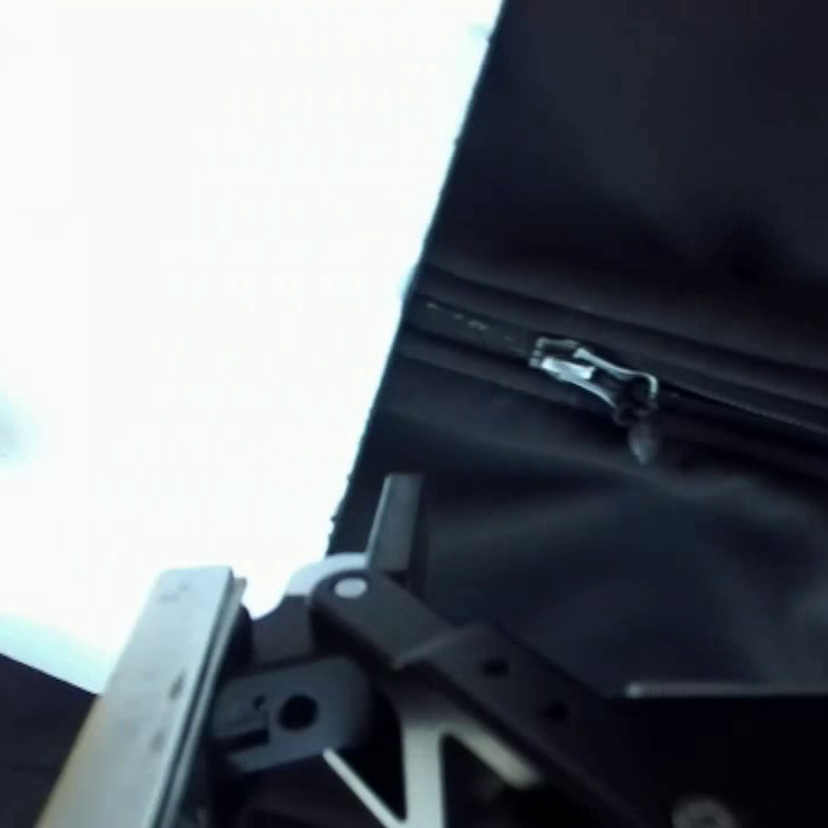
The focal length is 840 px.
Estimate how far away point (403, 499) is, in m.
0.139
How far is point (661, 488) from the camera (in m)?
0.203
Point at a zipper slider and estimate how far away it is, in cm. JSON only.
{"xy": [564, 358], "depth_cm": 19.2}
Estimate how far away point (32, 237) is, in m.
0.193
